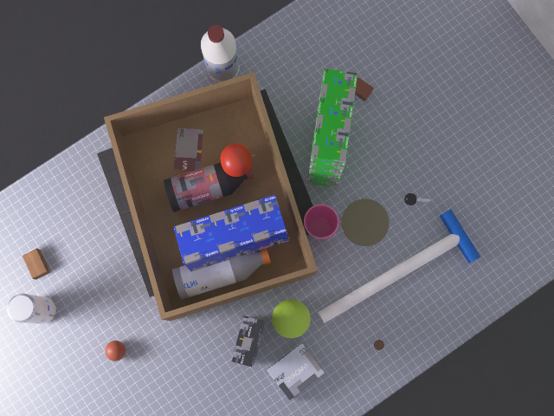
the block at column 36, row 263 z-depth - 1.53 m
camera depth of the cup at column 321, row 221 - 1.56 m
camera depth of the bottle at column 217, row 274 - 1.49 m
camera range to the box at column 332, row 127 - 1.36 m
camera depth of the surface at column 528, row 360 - 2.44 m
